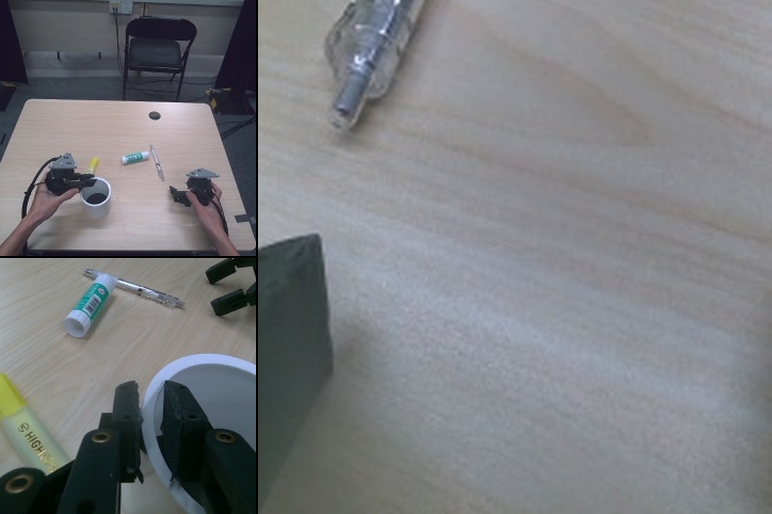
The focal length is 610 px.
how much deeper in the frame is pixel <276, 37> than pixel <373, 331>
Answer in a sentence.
My estimate is 3.1 cm.
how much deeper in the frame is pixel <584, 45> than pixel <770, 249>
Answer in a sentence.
My estimate is 2.3 cm.
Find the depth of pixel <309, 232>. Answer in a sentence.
Its depth is about 11.5 cm.
